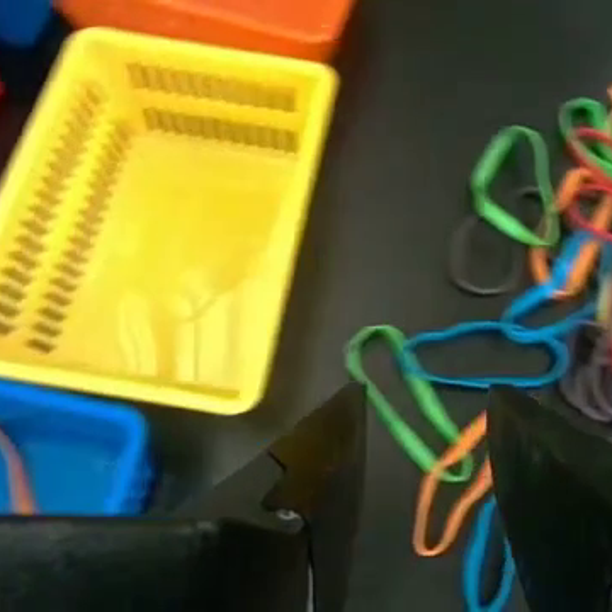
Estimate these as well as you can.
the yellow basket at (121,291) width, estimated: 11.6 centimetres
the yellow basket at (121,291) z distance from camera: 25.2 centimetres
